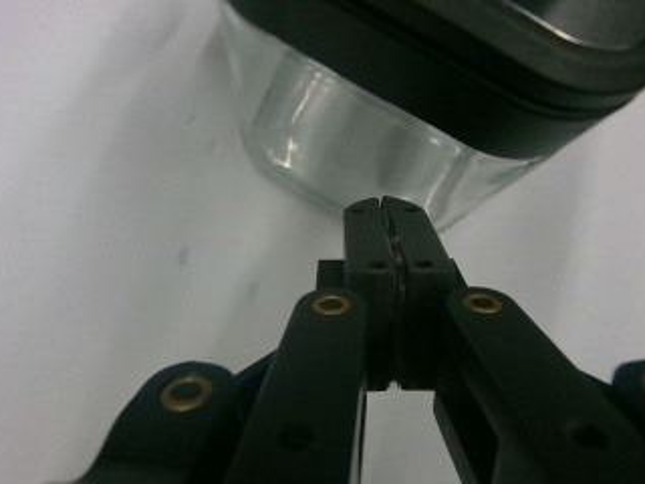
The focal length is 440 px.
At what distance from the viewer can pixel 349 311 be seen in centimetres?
7.6

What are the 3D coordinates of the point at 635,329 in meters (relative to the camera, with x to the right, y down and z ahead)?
(0.105, 0.029, 0.140)

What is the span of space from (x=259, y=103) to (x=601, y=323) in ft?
0.442

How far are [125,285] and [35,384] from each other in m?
0.033

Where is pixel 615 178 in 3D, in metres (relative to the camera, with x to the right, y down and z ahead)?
(0.107, -0.023, 0.153)

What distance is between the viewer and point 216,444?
0.055 meters

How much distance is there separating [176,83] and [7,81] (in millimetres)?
49

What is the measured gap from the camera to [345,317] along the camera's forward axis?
7.4 cm

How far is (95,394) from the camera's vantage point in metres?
0.120

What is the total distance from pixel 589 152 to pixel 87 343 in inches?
6.91

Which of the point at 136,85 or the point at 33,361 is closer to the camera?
the point at 33,361

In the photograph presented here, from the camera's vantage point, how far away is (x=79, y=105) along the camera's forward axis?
0.138 meters

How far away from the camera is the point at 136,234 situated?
0.131 meters

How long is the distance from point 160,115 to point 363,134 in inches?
2.53

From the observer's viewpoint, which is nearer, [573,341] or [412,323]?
[412,323]

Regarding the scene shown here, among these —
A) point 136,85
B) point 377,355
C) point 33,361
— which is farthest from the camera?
point 136,85

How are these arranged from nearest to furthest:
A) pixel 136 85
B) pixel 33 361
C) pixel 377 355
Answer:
pixel 377 355
pixel 33 361
pixel 136 85

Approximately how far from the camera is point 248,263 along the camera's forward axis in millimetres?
132

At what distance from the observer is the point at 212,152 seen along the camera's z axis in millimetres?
139

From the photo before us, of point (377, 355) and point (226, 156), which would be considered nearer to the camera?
point (377, 355)

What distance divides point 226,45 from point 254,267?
0.077m

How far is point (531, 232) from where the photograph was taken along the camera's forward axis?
144 mm

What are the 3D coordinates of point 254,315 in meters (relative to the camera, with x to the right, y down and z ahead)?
(-0.019, 0.021, 0.129)
